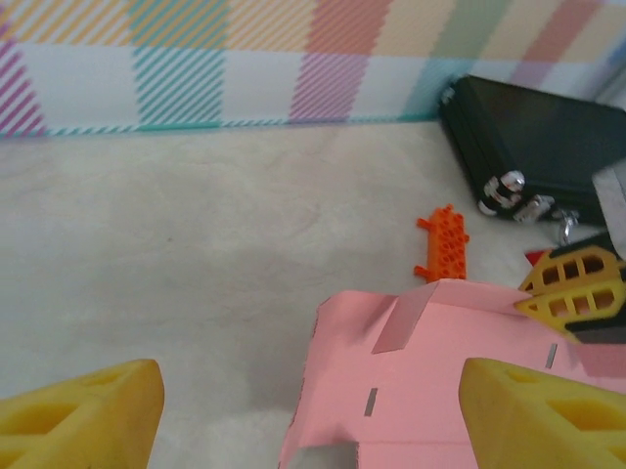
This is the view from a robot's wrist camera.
[request] Suppose the lens faces north horizontally: is the orange toy @ (448, 238) more to the west or east of the image centre?
[reply] East
[request] Would a sideways shift to the camera's right take the gripper away from or toward the orange toy @ (448, 238)?
[reply] Toward
[request] Does moving the pink paper box @ (414, 424) to the image centre require decreasing its x-coordinate?
[reply] Yes
